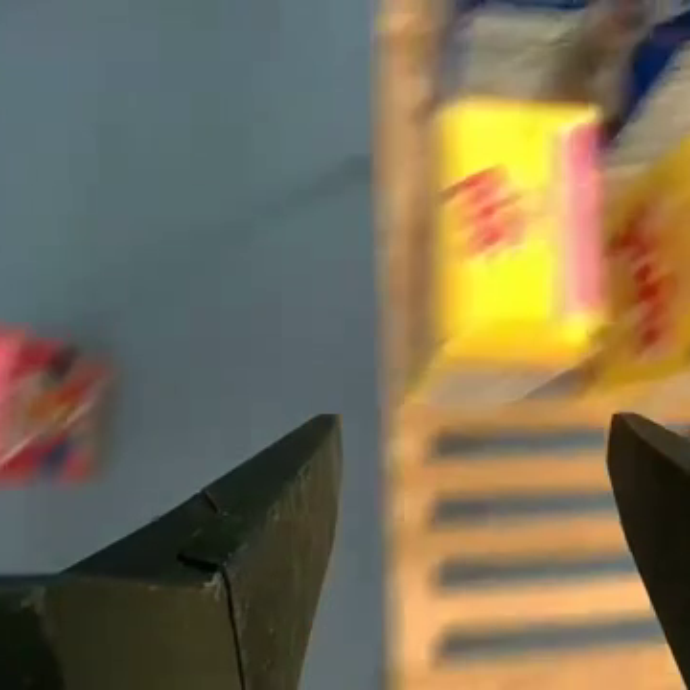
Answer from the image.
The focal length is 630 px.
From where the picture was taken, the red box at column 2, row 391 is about 302 mm away.
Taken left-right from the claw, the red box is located 218 mm left.
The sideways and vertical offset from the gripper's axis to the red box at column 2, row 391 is 218 mm left and 72 mm down.
